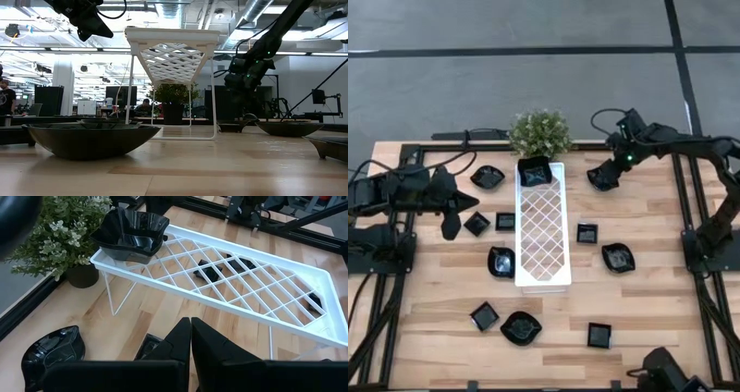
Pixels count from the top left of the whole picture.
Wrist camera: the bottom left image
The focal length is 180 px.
Are the camera and the point at column 102, row 373 less than 2 cm apart?
a) Yes b) No
b
Tell me the distance from the camera to the point at column 87, row 263.
a) 27 cm b) 50 cm
a
distance from camera to the point at column 188, row 260?
a) 76 cm b) 118 cm c) 182 cm d) 49 cm
d
What's the range from the camera to the point at column 285, row 223?
a) 60 cm b) 209 cm c) 138 cm d) 91 cm
a
depth of the point at column 145, row 280
a) 12 cm b) 3 cm c) 6 cm d) 24 cm
d
How long would a straight line from the point at column 87, row 263 to the point at column 188, row 260 be?
a) 14 cm b) 28 cm c) 114 cm d) 57 cm
b
If I'm looking through this camera, how far away is the point at column 328, row 262?
a) 121 cm b) 12 cm c) 27 cm d) 57 cm
d
